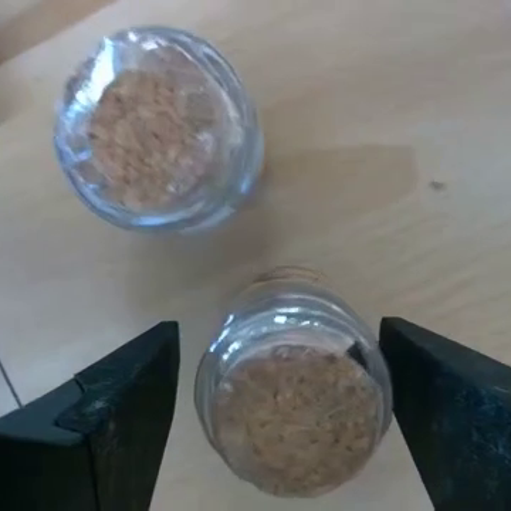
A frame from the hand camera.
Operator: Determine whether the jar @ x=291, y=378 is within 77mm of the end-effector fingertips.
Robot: yes
